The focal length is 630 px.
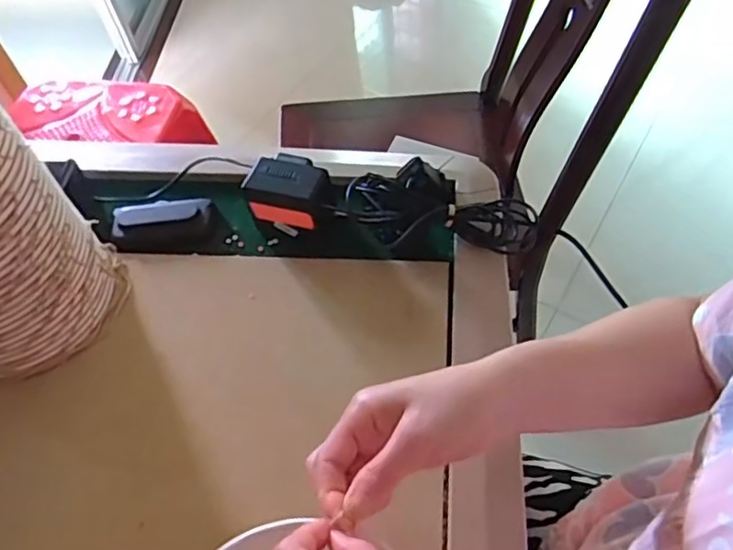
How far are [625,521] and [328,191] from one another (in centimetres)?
40.2

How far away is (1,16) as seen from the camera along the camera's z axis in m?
2.087

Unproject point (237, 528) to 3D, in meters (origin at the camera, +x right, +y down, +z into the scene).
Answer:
(-0.101, 0.200, 0.514)

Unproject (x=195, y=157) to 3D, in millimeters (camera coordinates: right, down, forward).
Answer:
(-193, -133, 720)

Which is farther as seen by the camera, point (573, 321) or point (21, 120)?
point (573, 321)

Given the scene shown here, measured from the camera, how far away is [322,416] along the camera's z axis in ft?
1.865

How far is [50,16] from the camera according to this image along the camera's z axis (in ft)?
7.075

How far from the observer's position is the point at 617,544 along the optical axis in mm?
540

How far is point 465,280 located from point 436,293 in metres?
0.033

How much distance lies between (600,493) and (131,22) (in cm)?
206.6

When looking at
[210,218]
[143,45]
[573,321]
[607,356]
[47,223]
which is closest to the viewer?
[607,356]

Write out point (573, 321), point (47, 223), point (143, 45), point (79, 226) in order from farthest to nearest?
point (143, 45), point (573, 321), point (79, 226), point (47, 223)

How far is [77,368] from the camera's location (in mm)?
592

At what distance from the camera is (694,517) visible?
1.162ft

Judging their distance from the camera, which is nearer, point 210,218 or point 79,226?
point 79,226

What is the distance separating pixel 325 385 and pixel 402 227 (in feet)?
0.548

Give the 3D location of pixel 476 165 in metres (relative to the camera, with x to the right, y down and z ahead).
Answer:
(0.122, -0.121, 0.689)

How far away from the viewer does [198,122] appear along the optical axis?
107.8 cm

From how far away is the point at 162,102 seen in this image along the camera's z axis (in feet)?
3.413

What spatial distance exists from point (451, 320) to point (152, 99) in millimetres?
708

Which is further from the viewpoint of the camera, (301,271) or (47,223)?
(301,271)

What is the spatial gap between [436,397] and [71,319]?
37.9 centimetres

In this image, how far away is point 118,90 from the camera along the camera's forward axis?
1058 millimetres
